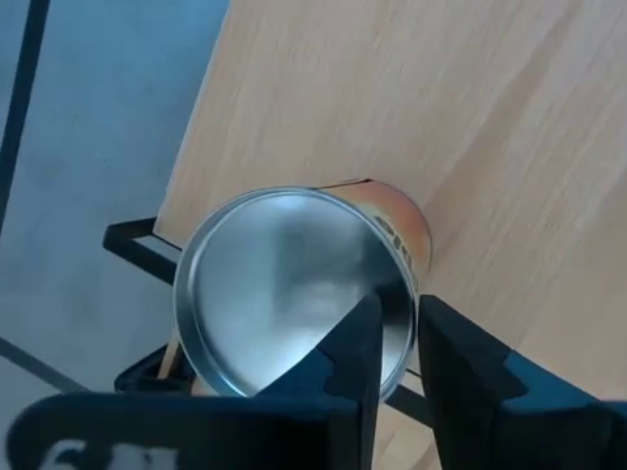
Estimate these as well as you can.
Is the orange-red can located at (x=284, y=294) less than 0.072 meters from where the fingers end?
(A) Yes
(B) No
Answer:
A
